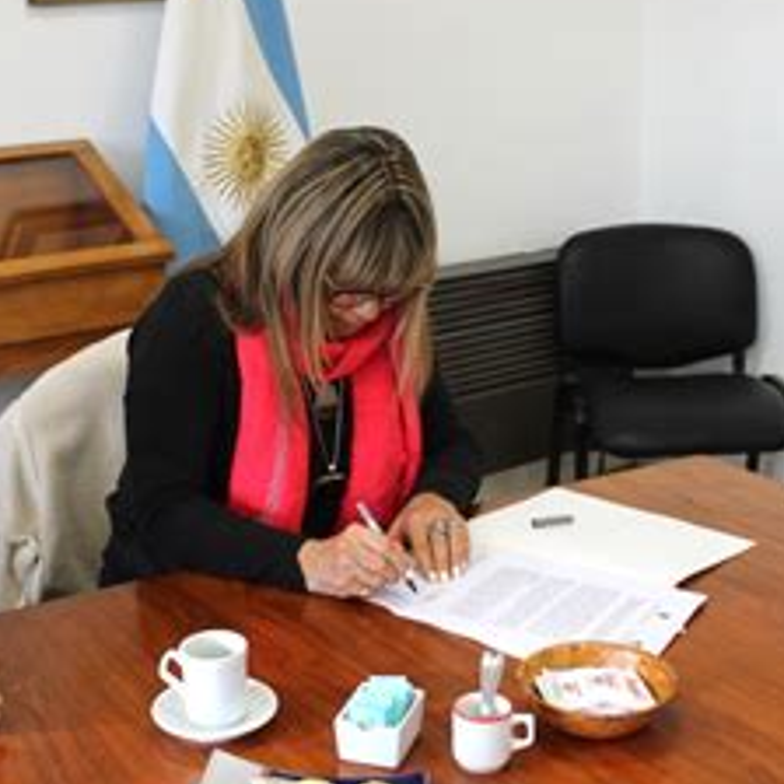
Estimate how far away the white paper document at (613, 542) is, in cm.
184.7
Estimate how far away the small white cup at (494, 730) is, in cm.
133.2
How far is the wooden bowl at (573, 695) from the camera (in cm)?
145.4
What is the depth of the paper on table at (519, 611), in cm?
166.4
